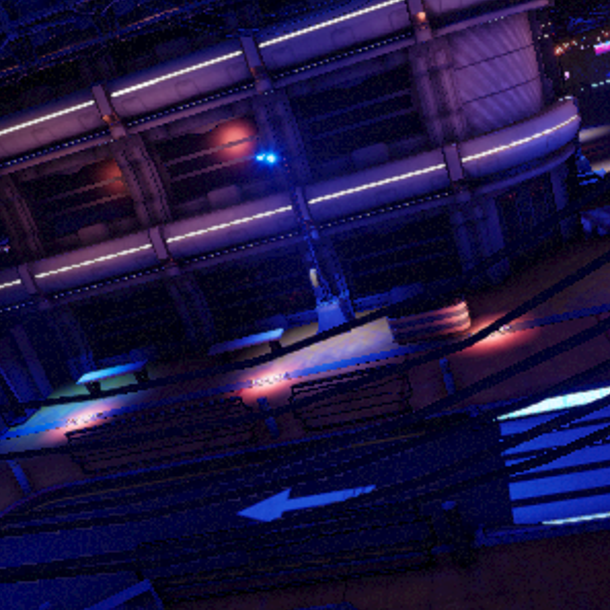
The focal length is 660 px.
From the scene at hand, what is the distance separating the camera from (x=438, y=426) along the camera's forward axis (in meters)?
14.3

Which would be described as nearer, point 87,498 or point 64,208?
point 87,498

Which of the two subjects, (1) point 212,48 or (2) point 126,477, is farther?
(1) point 212,48

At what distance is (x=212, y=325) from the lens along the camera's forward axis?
77.1 feet

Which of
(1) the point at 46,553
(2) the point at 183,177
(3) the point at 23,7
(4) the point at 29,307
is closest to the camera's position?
(3) the point at 23,7

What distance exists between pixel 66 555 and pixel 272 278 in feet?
36.7

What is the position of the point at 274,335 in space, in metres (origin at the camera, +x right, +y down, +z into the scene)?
(-0.88, 0.95, 20.54)

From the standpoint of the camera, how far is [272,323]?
75.6ft

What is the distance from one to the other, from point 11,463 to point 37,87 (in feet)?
39.3

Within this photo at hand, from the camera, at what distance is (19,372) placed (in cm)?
2368

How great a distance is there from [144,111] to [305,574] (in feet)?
49.6

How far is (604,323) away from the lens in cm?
209

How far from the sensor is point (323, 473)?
2735mm

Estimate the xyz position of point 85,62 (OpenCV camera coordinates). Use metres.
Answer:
(-6.74, -7.53, 20.90)

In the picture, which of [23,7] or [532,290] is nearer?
[23,7]

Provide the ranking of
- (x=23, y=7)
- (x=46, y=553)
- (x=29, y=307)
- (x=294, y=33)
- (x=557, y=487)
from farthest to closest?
(x=29, y=307)
(x=294, y=33)
(x=46, y=553)
(x=23, y=7)
(x=557, y=487)

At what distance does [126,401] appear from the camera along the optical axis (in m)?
21.4

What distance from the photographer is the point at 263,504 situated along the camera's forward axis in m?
13.7

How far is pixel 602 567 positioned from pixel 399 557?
3105 millimetres

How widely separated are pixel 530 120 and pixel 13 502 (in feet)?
57.9

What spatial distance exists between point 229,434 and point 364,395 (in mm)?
3435

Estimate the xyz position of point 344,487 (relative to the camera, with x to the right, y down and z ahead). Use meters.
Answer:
(0.83, 3.68, 13.25)

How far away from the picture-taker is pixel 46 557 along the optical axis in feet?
47.7
